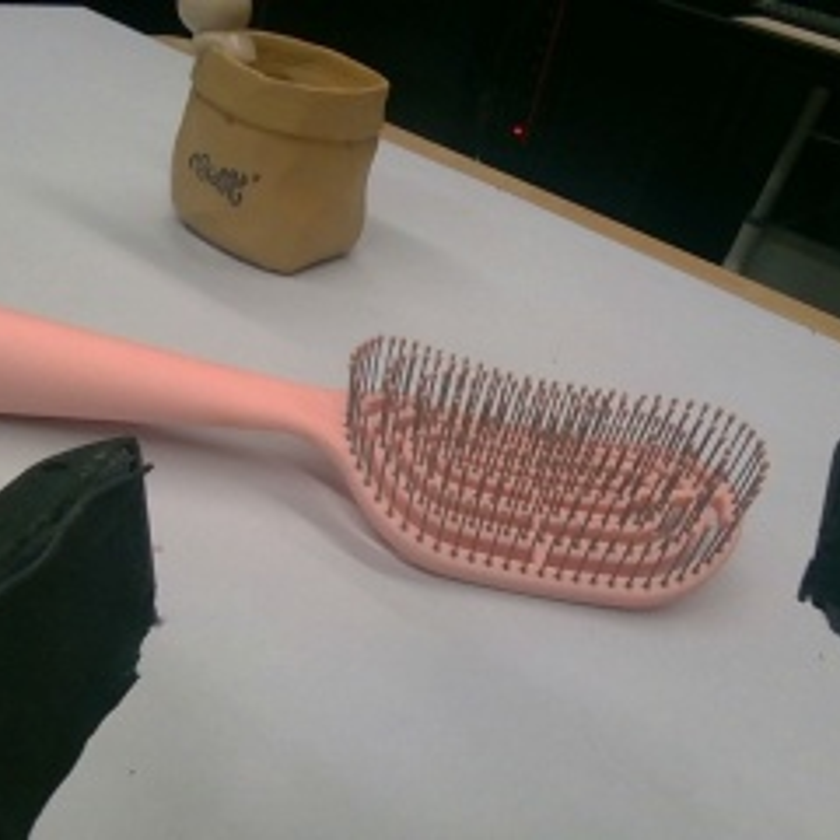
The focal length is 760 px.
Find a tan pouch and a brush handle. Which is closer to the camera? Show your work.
Tan pouch: pixel (281, 113), depth ≈ 27.9 cm
Brush handle: pixel (29, 365), depth ≈ 19.9 cm
Compare the depths: 19.9 < 27.9
Closer to the camera: brush handle
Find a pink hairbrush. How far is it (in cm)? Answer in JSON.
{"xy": [586, 519], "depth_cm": 20.8}
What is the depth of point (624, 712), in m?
0.179
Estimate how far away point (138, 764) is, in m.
0.145
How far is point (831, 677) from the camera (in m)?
0.201
